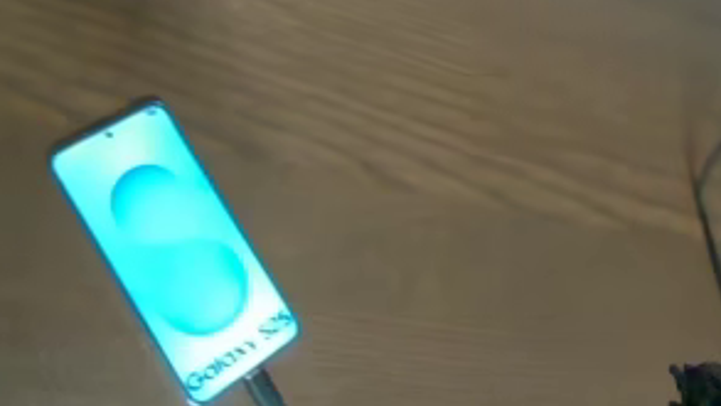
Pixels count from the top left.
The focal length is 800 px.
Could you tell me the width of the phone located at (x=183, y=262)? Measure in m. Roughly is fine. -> about 0.07 m
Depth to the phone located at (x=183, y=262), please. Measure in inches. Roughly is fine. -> about 16 in
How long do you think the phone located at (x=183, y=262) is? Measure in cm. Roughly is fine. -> about 15 cm
